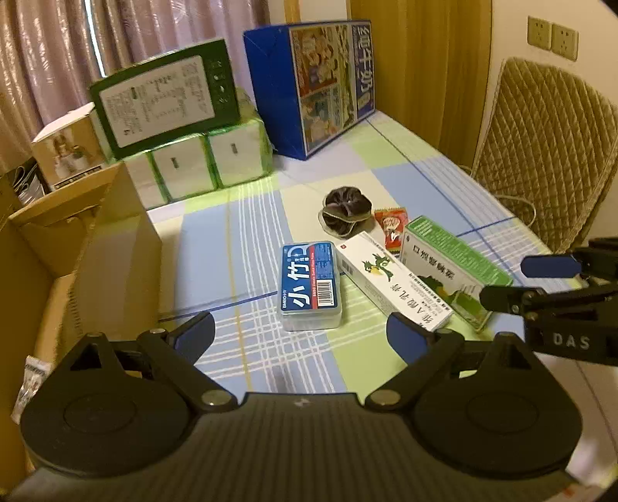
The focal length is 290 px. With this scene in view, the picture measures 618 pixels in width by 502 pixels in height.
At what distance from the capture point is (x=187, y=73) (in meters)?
0.315

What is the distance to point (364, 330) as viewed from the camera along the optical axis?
25.3 centimetres

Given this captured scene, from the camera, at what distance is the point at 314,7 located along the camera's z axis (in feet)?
2.033

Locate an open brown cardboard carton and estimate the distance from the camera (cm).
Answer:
(97, 247), 18.3 cm

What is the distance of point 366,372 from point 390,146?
0.416m

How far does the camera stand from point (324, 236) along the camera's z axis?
13.63 inches

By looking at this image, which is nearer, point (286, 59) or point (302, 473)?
point (302, 473)

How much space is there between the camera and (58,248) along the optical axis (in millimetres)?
301

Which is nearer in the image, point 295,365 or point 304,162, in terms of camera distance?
point 295,365

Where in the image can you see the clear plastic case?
(312, 286)

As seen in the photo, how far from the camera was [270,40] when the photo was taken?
0.349m

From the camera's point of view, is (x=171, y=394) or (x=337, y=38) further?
(x=337, y=38)

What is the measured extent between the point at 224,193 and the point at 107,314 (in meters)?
0.293

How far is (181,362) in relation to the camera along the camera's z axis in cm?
7.4

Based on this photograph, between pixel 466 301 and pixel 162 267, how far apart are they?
1.127 ft

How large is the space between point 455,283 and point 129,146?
450 mm

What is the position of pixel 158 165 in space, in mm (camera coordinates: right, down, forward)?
(-215, -120, 386)

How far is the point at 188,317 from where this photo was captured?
28.0cm

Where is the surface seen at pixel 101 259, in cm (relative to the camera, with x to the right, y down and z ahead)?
(-15.6, 1.1, 18.6)
